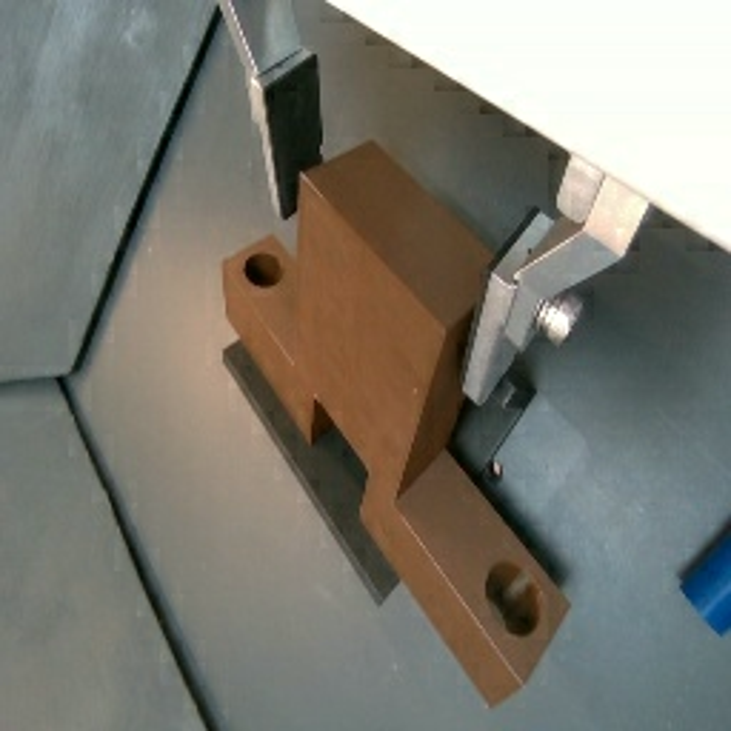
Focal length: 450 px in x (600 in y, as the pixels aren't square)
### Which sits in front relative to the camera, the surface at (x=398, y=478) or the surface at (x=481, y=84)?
The surface at (x=481, y=84).

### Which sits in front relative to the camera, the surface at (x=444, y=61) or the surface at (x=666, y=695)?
The surface at (x=444, y=61).

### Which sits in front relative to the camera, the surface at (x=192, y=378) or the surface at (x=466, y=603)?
The surface at (x=466, y=603).

